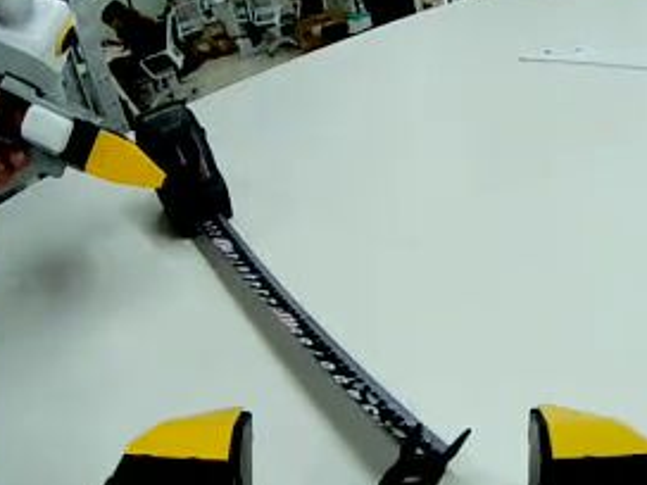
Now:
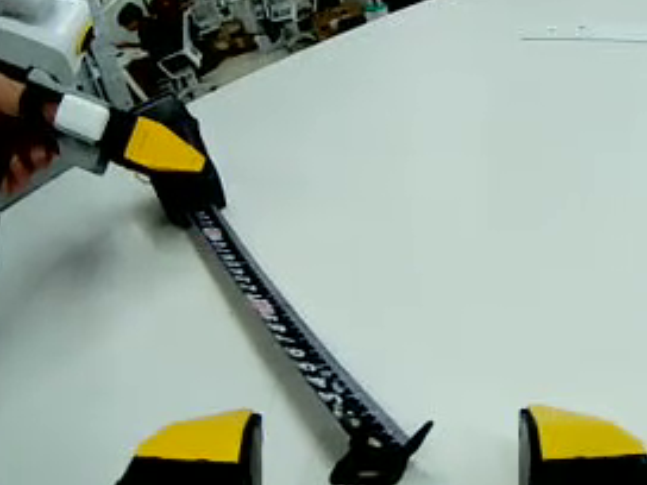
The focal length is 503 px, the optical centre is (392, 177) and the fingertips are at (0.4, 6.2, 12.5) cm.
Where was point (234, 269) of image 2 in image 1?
[250, 281]
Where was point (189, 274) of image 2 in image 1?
[196, 279]
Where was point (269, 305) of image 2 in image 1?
[292, 318]
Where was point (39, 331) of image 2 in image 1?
[38, 331]
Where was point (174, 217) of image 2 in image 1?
[179, 226]
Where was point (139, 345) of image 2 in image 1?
[151, 351]
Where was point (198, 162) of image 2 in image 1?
[204, 171]
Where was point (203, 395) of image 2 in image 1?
[206, 396]
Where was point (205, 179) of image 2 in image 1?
[212, 188]
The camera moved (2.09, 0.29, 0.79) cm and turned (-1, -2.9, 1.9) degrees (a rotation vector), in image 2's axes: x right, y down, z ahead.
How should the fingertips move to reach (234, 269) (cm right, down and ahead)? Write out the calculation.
Match in image 1: (250, 281)
Lens distortion: small
Corrected for the turn = (250, 281) rotated by (1, 2.9, -1.9) degrees = (281, 275)
Disparity in x = 281 − 234 = 47 px
Pixels from centre = 281 − 392 = -111 px
Depth = (focal length × move right − pixels from centre × move ahead) ÷ disparity = (503 × 2.09 − (-111) × 0.79) ÷ 47 = (1051.27 − (-87.69)) ÷ 47 = 1138.96 ÷ 47 = 24.2 cm
Right of the camera ≈ -8.0 cm
Down from the camera ≈ 4.7 cm
Offset = (right, down, depth) − fingertips = (-8.0, 4.7, 24.2) − (0.4, 6.2, 12.5) = (-8.4, -1.5, 11.7) cm
Between the fingers? no
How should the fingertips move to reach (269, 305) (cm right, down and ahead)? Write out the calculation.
Match in image 1: (292, 318)
Lens distortion: small
Corrected for the turn = (292, 318) rotated by (1, 2.9, -1.9) degrees = (323, 310)
Disparity in x = 323 − 269 = 54 px
Pixels from centre = 323 − 392 = -69 px
Depth = (focal length × move right − pixels from centre × move ahead) ÷ disparity = (503 × 2.09 − (-69) × 0.79) ÷ 54 = (1051.27 − (-54.51)) ÷ 54 = 1105.78 ÷ 54 = 20.5 cm
Right of the camera ≈ -5.2 cm
Down from the camera ≈ 5.4 cm
Offset = (right, down, depth) − fingertips = (-5.2, 5.4, 20.5) − (0.4, 6.2, 12.5) = (-5.6, -0.8, 8.0) cm
Between the fingers? no
